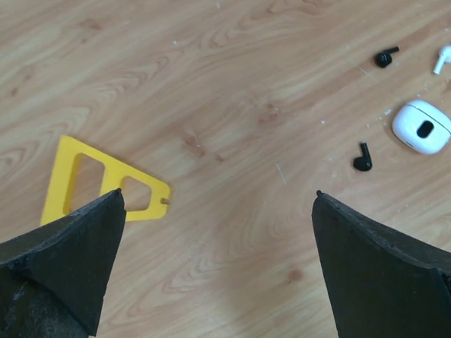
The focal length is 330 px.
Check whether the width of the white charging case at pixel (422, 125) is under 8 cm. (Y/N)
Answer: Y
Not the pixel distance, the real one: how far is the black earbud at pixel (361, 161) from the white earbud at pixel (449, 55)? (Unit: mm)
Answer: 148 mm
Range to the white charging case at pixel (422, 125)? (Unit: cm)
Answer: 32.3 cm
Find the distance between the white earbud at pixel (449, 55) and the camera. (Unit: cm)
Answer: 34.3 cm
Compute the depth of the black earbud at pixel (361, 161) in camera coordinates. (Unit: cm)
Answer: 33.6 cm
